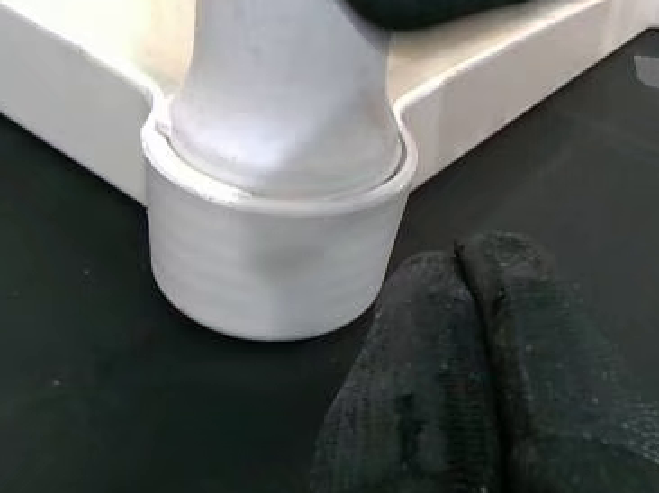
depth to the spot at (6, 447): 138 millimeters.
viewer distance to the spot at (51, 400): 147 millimeters.
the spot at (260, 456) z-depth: 140 millimeters.
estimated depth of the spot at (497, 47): 208 millimeters.
